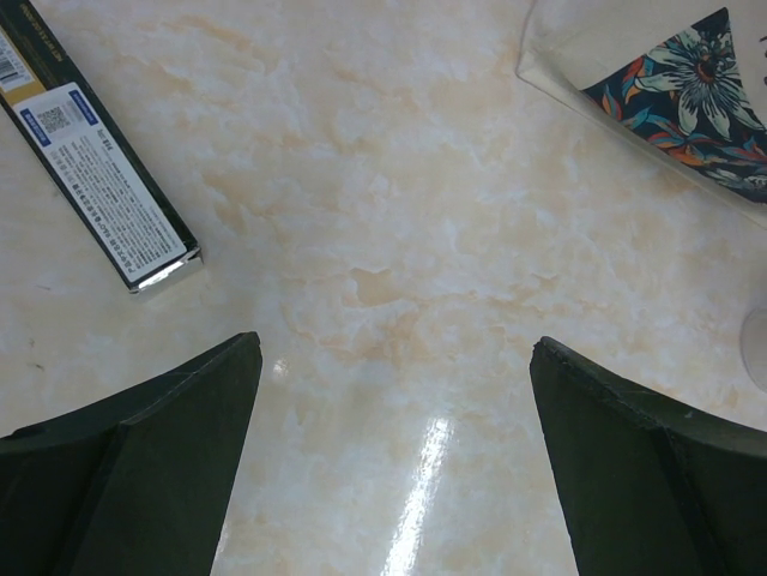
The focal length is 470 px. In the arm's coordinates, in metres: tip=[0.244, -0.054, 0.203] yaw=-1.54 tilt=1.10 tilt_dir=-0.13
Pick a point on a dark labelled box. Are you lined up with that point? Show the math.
Dark labelled box: pixel (49, 101)
Going straight down, the gripper lands at: (313, 367)
Offset right in the picture ≈ -0.163 m
Offset up in the picture ≈ 0.147 m
Picture right, in the arm's axes = (cos(yaw), sin(yaw)) = (cos(-1.54), sin(-1.54)) = (0.031, -1.000)
Picture up, in the arm's axes = (-sin(yaw), cos(yaw)) = (1.000, 0.031)
Move = offset right · picture right + offset up · picture up = -0.163 · (0.031, -1.000) + 0.147 · (1.000, 0.031) = (0.142, 0.168) m
Target = tip + move = (0.244, -0.054) + (0.142, 0.168) = (0.386, 0.114) m
Distance to move = √(0.142² + 0.168²) = 0.220 m
Lined up (within 0.02 m)? 0.220 ≥ 0.02, so no
